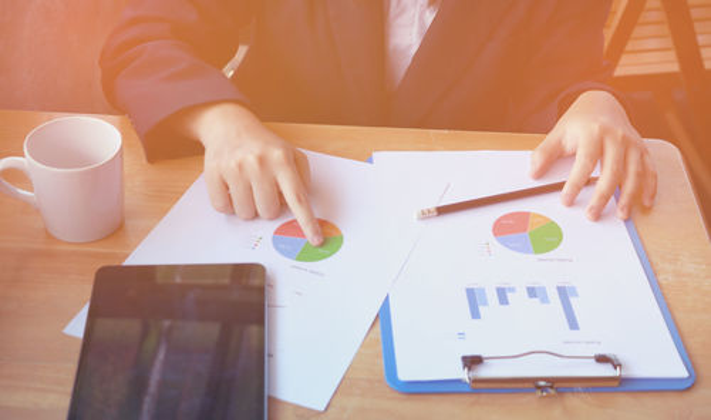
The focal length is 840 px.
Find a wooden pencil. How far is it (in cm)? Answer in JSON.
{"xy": [492, 200], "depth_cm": 73.6}
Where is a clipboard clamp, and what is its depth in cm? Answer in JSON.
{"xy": [541, 380], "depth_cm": 59.5}
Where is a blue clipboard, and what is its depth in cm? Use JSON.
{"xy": [622, 387], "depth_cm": 59.9}
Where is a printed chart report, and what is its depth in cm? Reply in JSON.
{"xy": [518, 278], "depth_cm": 66.3}
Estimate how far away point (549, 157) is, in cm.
78.3
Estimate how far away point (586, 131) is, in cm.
78.0
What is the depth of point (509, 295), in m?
0.650
